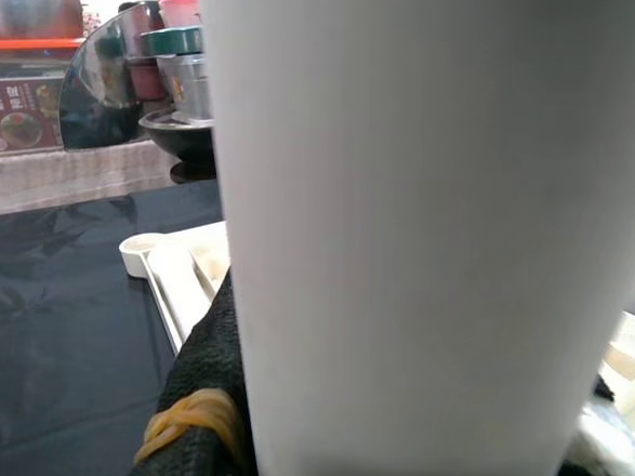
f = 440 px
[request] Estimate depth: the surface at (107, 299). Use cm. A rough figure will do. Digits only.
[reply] 46
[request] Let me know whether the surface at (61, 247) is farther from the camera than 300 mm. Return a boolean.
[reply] True
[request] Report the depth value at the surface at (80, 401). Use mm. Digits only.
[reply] 335
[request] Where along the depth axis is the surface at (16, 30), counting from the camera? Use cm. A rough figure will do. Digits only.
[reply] 105
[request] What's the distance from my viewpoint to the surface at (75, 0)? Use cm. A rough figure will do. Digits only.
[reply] 111
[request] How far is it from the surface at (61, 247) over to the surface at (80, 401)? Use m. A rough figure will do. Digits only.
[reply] 0.32
